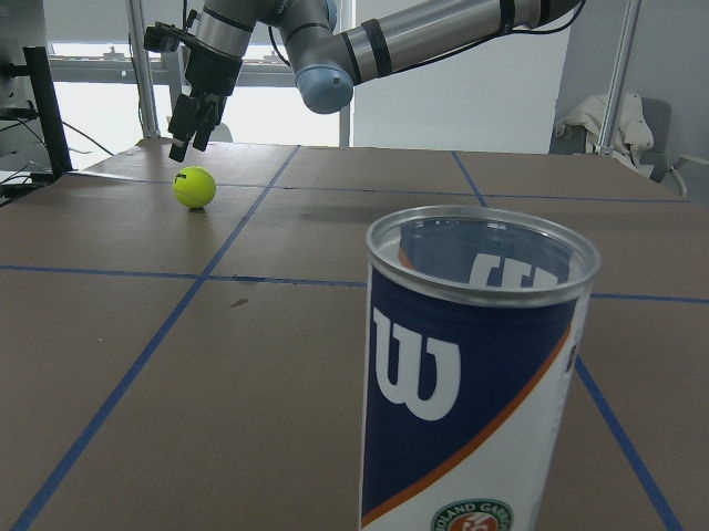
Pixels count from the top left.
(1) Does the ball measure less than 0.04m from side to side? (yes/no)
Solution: no
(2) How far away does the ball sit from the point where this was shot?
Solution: 0.820m, roughly.
